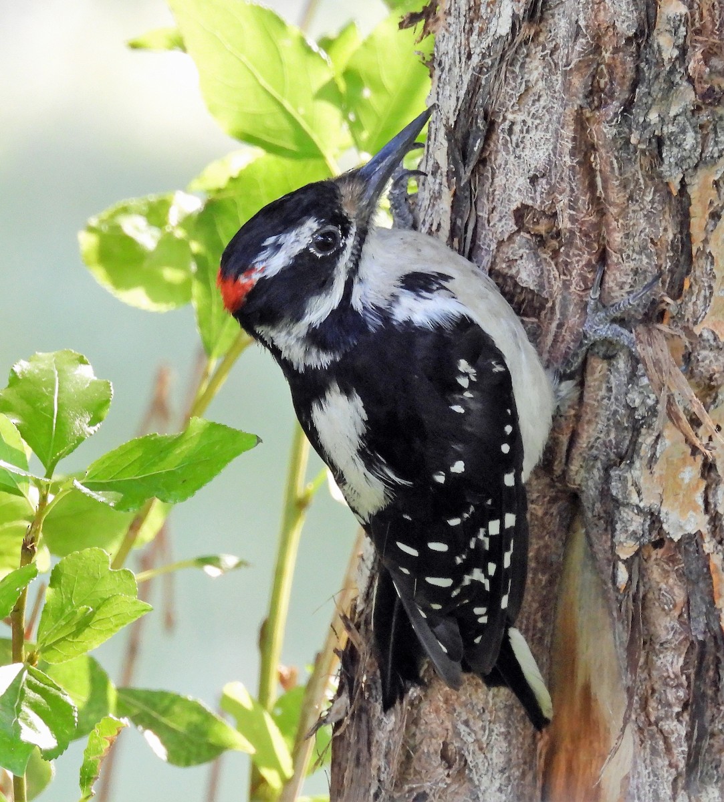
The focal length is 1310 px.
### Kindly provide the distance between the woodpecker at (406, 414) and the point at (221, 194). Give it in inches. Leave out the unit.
3.5

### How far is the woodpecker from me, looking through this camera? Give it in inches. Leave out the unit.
14.8

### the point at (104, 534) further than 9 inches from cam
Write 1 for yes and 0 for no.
1

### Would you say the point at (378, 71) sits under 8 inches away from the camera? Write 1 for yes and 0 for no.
0

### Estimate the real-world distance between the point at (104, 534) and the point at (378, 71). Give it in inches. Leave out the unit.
6.3

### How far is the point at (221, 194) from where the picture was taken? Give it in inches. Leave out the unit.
15.7

